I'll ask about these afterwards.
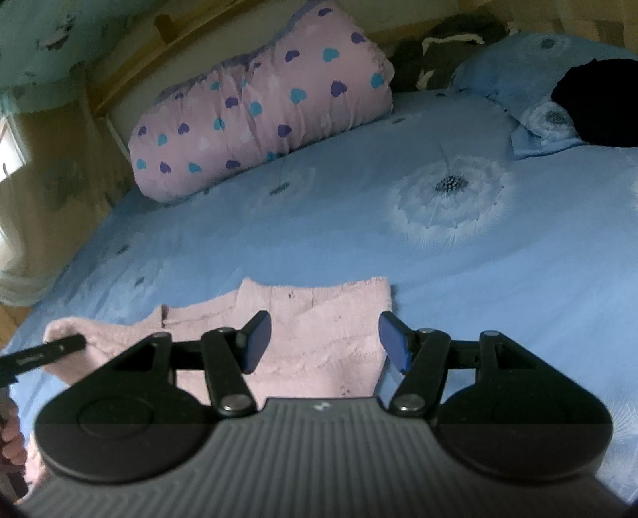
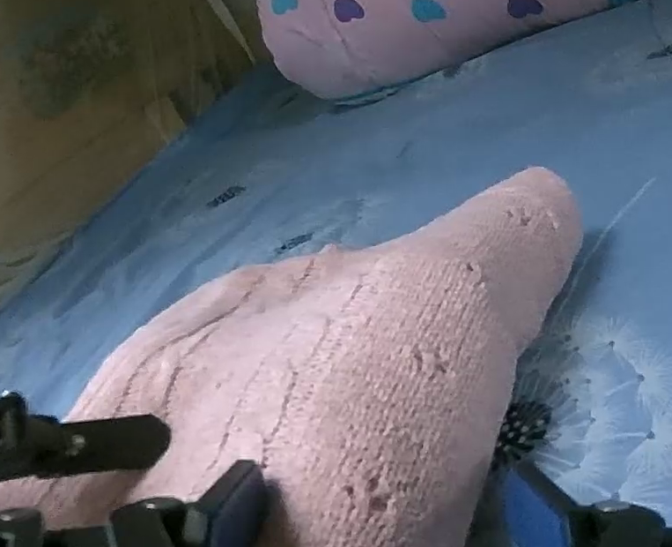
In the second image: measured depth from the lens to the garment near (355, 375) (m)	0.152
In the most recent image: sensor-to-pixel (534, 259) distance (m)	0.212
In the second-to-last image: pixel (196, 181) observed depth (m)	0.833
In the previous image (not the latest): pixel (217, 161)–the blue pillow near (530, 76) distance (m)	0.815
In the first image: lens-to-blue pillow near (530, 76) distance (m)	0.411
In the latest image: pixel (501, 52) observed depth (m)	0.744
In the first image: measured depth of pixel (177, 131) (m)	0.748
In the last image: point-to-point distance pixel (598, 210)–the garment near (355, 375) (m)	0.199
